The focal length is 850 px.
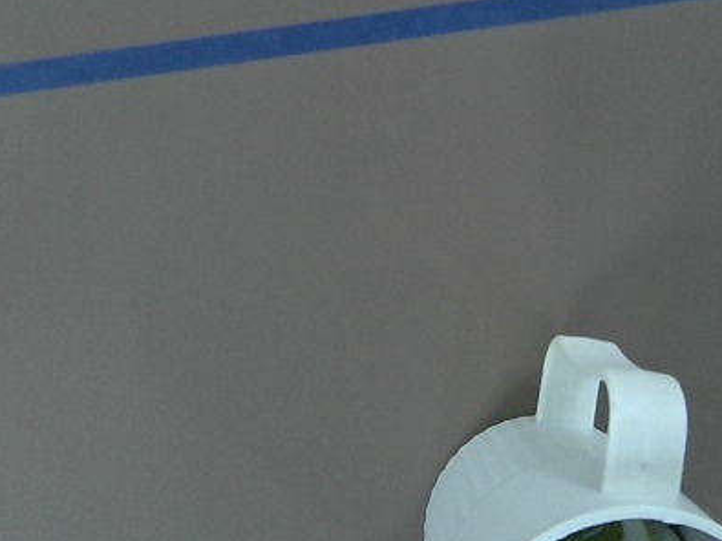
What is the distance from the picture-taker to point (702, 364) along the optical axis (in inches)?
11.04

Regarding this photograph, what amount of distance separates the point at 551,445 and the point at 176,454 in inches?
4.78

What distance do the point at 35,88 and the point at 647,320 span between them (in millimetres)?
213

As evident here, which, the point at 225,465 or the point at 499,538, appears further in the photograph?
the point at 225,465

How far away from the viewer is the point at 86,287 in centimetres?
27.9

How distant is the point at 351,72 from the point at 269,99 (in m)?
0.03

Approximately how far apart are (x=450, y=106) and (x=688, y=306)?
0.10 meters

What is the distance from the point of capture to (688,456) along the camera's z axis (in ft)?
0.93

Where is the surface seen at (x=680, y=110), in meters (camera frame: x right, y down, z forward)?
(0.106, -0.053, 0.276)

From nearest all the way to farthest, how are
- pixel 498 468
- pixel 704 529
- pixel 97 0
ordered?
1. pixel 704 529
2. pixel 498 468
3. pixel 97 0

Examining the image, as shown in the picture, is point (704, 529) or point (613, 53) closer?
point (704, 529)

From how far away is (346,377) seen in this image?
28.1cm

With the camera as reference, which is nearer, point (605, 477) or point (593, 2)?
point (605, 477)

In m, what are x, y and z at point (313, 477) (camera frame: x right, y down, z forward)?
(-0.015, 0.068, 0.283)

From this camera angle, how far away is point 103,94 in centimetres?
27.5

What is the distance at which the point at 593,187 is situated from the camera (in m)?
0.28

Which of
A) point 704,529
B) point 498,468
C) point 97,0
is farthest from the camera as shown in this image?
point 97,0

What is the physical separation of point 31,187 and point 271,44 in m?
0.09

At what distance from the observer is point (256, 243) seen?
0.913ft

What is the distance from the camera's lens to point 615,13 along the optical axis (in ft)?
0.90

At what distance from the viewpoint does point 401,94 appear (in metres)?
0.28

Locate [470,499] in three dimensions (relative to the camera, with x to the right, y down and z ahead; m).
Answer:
(0.029, 0.061, 0.229)

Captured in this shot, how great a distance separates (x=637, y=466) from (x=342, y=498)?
11.6 cm
